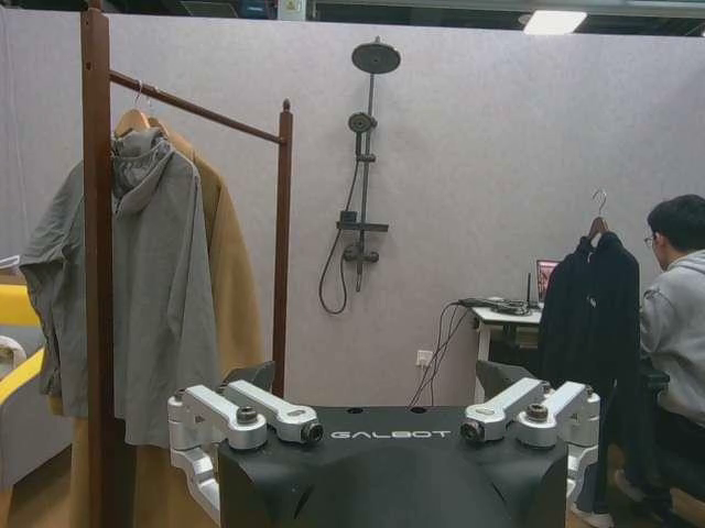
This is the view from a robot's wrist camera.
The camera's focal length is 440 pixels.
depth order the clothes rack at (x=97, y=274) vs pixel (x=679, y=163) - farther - pixel (x=679, y=163)
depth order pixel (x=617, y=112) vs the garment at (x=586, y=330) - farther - pixel (x=617, y=112)
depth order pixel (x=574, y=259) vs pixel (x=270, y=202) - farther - pixel (x=270, y=202)
